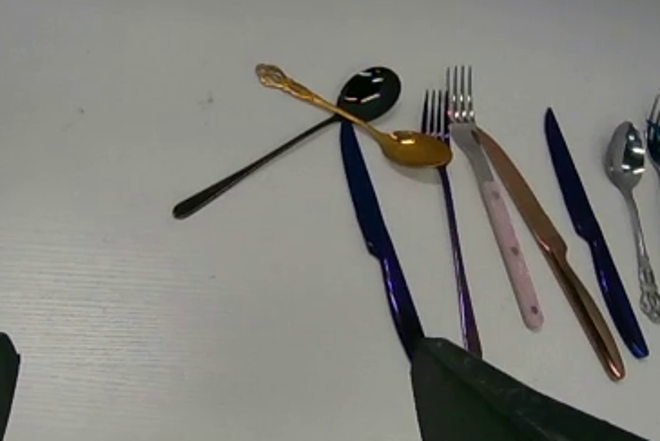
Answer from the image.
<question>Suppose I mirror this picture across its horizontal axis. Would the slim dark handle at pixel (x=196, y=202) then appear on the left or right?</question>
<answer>left</answer>
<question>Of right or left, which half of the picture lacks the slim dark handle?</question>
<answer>right</answer>
